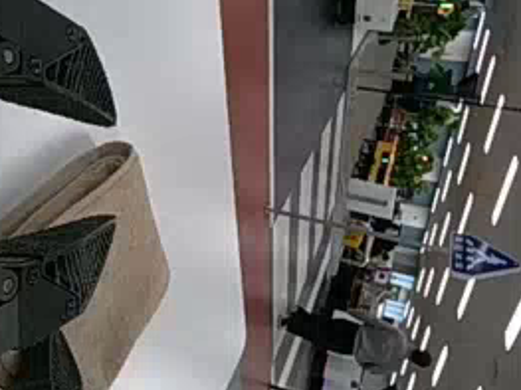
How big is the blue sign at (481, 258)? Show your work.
Real size ~ 46.5 cm
Endpoints: (453, 255), (519, 263)
Apparent size = sqrt((519 - 453)**2 + (263 - 255)**2) = 66 px
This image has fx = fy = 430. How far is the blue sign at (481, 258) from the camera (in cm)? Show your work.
Depth = focal length * real size / apparent size = 430 * 46.5 / 66 = 303.0 cm
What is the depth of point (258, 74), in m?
3.066
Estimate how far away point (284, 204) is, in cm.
448.1
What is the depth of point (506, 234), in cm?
632.1
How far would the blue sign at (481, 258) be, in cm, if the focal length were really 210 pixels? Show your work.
Depth = focal length * real size / apparent size = 210 * 46.5 / 66 = 148.0 cm
